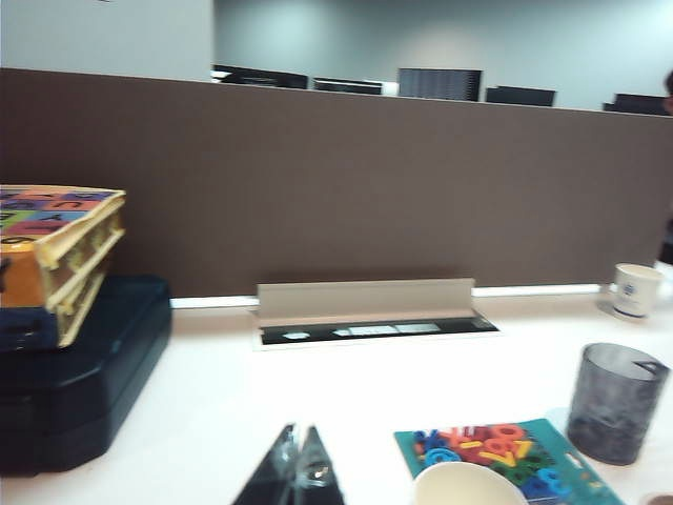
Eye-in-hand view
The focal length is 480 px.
the paper cup at (456,483) relative to the jaws, all three axes please
In m, please. No need to be exact.
Right: 0.09 meters; down: 0.23 meters; forward: 0.16 meters.

Is the dark case at (66,399) found on the right side of the jaws from the camera's view? Yes or no?
No.

Along the line the hand is pointing, how far ahead of the fingertips does the dark case at (66,399) lie in m? No need to be exact.
0.23 meters.

